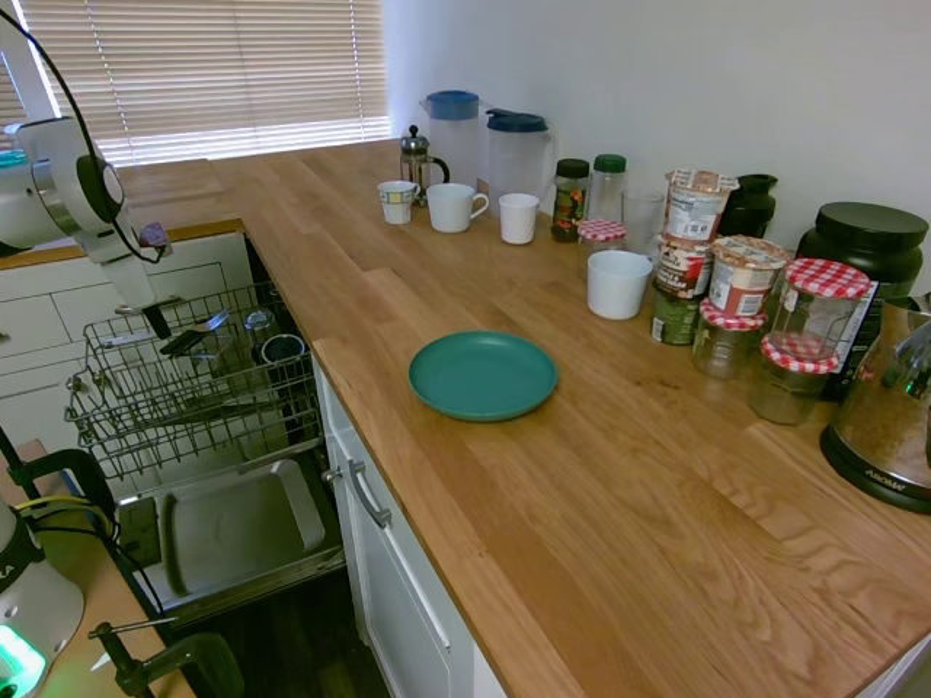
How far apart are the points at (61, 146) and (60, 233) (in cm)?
11.0
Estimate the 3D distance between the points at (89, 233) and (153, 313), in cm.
16.5
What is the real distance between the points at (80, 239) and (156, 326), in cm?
18.9
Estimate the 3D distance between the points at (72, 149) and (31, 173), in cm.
6.2
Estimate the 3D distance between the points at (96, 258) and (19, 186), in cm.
12.7
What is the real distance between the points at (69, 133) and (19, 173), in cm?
9.1
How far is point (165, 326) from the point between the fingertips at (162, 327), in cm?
1.4
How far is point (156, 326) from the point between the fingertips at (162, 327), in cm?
1.9
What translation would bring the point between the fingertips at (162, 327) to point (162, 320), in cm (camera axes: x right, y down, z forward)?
1.0, -1.1, -1.9
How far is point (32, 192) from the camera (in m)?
0.674
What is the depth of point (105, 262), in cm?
78.9
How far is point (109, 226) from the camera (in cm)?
80.2
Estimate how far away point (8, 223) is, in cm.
67.5
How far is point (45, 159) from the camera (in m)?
0.692
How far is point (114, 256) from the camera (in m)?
0.786
